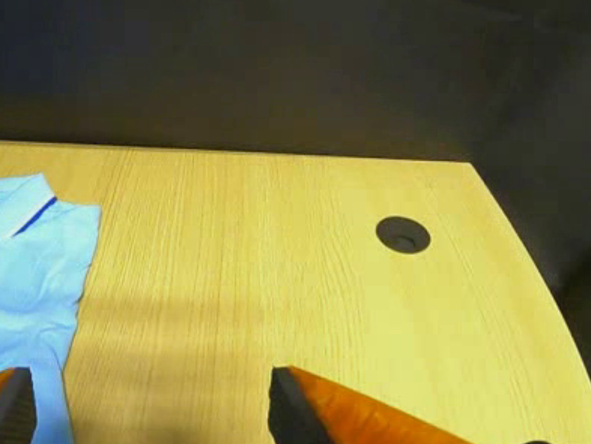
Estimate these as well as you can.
Q1. Who's farther from the camera here, the spot at pixel <227, 215> or the spot at pixel <90, 387>?
A1. The spot at pixel <227, 215>.

Q2. the camera and the spot at pixel <271, 39> less than 0.2 meters apart? Write 1 for yes and 0 for no.
A2. 0

Q3. How far is the spot at pixel <145, 24> from where the picture was taken?
A3. Depth: 0.369 meters.

Q4. Which one is more in the foreground, the spot at pixel <148, 297> or the spot at pixel <182, 431>?
A4. The closer one is the spot at pixel <182, 431>.

Q5. Q: distance between the spot at pixel <148, 297> and the spot at pixel <271, 39>?
A5. ~0.271 meters

Q6. Is it more than 0.8 meters from the camera to the spot at pixel <149, 76>? Write 1 for yes and 0 for no.
A6. 0

Q7. I want to know how far the spot at pixel <145, 24> is from the spot at pixel <227, 215>.
A7. 0.209 meters or so.

